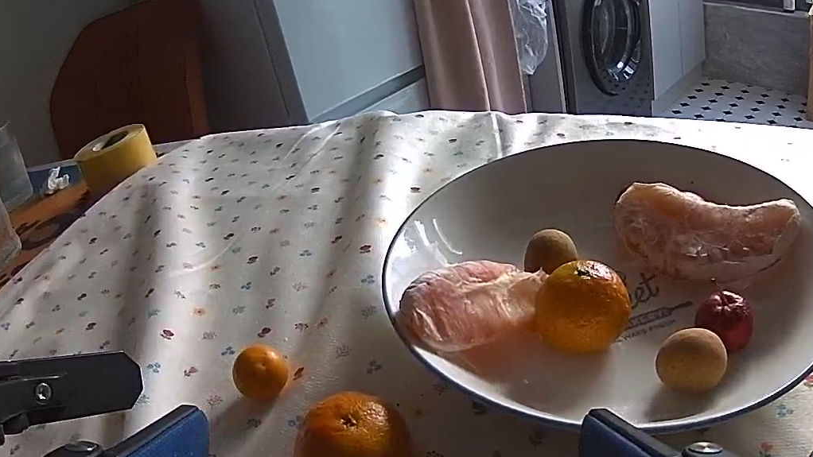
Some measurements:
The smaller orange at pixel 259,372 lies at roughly 10.0 inches from the camera.
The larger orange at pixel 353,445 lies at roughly 7.5 inches from the camera.
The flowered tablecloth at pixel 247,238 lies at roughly 15.5 inches from the camera.
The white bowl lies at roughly 8.1 inches from the camera.
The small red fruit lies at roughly 8.1 inches from the camera.
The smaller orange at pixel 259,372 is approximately 1.0 inches in width.
